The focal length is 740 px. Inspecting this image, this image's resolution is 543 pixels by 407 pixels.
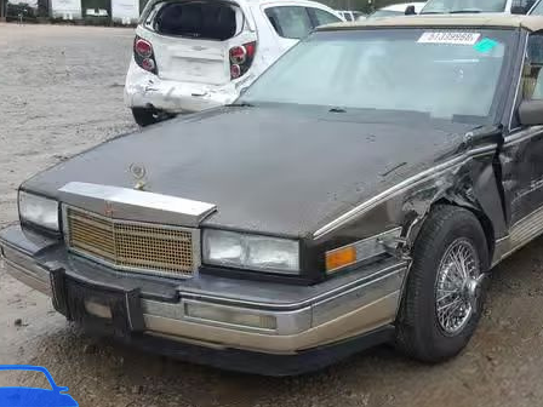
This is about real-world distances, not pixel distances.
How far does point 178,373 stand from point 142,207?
888mm

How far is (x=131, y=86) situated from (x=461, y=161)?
5.52 meters

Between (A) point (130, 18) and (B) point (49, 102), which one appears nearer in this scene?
(B) point (49, 102)

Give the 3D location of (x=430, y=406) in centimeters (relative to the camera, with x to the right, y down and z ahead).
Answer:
(68, 86, 314)

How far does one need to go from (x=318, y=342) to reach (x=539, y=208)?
6.38ft

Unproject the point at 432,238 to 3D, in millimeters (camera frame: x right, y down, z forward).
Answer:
(699, 151, 3193)

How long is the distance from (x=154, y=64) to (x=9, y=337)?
16.2 feet

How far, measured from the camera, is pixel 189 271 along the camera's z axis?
295cm

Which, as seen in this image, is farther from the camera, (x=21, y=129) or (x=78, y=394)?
(x=21, y=129)

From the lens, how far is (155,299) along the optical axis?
291 centimetres

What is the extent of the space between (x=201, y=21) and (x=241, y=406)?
5.88 meters

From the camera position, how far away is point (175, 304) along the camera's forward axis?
2.88 metres

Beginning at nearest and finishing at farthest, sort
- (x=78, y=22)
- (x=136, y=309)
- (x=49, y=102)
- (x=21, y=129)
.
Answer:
(x=136, y=309)
(x=21, y=129)
(x=49, y=102)
(x=78, y=22)

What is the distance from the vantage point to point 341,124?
3818 mm

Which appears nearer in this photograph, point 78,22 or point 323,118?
point 323,118

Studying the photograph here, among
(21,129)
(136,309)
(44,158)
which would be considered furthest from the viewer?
(21,129)

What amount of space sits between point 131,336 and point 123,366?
543 millimetres

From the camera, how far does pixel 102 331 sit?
3.10 m

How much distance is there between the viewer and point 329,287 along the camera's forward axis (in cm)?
281

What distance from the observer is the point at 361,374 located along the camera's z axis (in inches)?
133

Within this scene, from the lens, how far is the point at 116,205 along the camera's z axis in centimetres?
303

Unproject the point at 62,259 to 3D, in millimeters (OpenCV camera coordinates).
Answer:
(-909, 244, 3300)

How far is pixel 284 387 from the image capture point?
3309 millimetres
